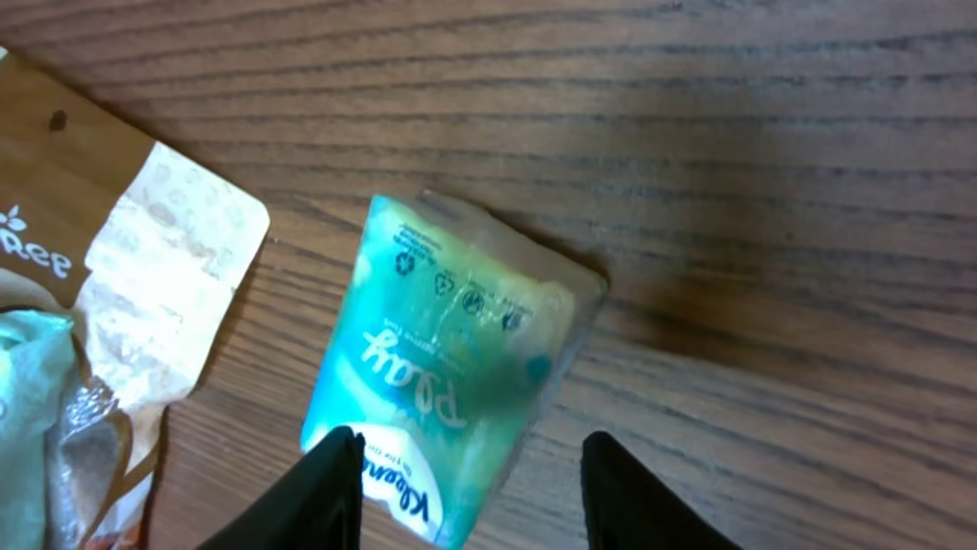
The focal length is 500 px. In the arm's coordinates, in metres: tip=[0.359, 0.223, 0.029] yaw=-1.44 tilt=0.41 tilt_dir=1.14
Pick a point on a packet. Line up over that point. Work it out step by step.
Packet: at (469, 304)
Spot straight below the gripper: (496, 434)
Gap right in the picture ~ -0.006 m
Gap up in the picture ~ 0.027 m
Picture right, in the arm's axes = (cos(yaw), sin(yaw)) = (cos(-1.44), sin(-1.44)) = (0.130, -0.991)
Picture up, in the arm's axes = (-sin(yaw), cos(yaw)) = (0.991, 0.130)
Move = gap right * picture right + gap up * picture up = -0.006 * (0.130, -0.991) + 0.027 * (0.991, 0.130) = (0.026, 0.009) m
New position = tip + move = (0.359, 0.223) + (0.026, 0.009) = (0.385, 0.232) m
Length of the move = sqrt(0.026**2 + 0.009**2) = 0.028 m
Already lined up (within 0.02 m)? 0.028 >= 0.02, so no
